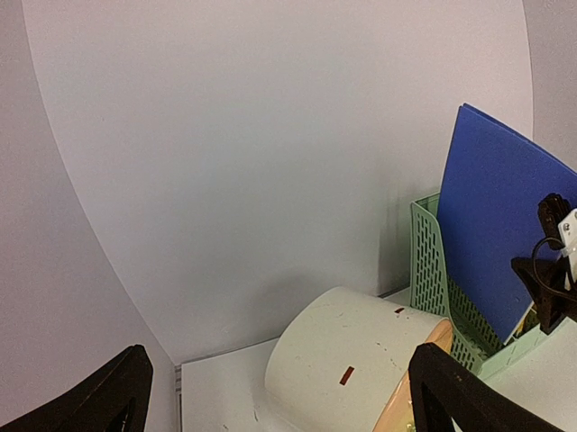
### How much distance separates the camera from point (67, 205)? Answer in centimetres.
Approximately 42.7cm.

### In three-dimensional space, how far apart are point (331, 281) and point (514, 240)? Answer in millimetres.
Somewhere around 425mm.

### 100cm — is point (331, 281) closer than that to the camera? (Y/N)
Y

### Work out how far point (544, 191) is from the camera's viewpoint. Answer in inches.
Around 10.0in.

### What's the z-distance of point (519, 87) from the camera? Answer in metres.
Close to 0.618m.

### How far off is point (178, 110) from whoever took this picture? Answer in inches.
The camera is 18.4in from point (178, 110).

